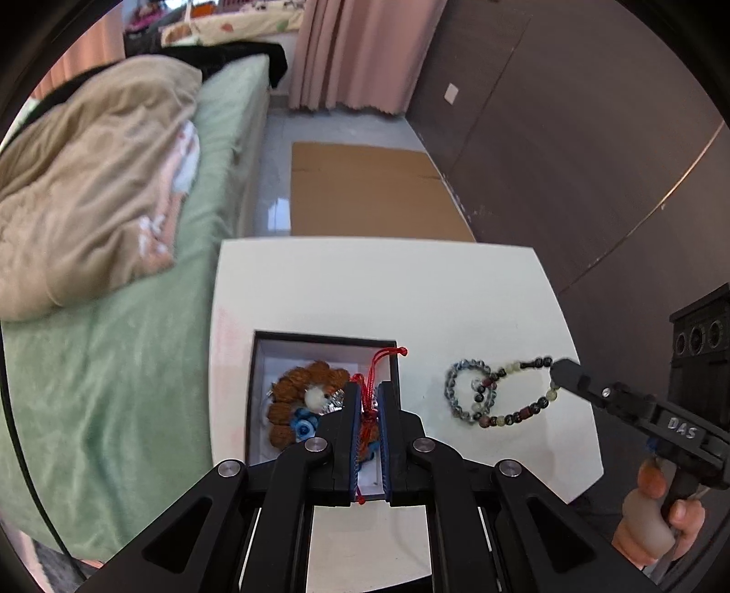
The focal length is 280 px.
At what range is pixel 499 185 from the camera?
33.07 inches

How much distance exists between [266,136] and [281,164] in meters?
0.289

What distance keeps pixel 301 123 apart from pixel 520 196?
3.730 ft

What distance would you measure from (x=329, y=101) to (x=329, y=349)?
155.9 centimetres

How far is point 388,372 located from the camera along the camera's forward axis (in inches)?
8.28

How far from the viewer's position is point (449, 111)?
1014 millimetres

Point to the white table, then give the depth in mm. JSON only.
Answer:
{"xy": [374, 292], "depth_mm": 291}

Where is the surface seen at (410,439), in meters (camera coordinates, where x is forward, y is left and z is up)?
(0.084, -0.014, -0.039)

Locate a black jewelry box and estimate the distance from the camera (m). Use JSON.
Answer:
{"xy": [257, 388], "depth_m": 0.186}

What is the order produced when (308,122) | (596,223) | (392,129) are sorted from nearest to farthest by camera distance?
(596,223) < (308,122) < (392,129)

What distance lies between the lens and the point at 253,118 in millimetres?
557

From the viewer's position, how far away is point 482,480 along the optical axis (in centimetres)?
6.5

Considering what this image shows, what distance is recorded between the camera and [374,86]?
1168 millimetres

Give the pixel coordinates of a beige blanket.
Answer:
(91, 201)

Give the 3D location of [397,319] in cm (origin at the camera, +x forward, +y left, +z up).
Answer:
(28.3, -3.0, -0.2)

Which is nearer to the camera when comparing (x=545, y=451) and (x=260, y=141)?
(x=545, y=451)

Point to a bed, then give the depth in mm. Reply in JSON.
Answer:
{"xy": [151, 347], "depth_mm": 213}

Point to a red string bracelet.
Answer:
[369,385]

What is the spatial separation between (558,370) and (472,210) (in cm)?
102.8

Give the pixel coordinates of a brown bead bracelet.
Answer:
(297, 388)

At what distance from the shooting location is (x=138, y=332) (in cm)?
21.4

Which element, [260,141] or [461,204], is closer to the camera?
[260,141]

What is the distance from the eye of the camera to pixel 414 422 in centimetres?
9.2
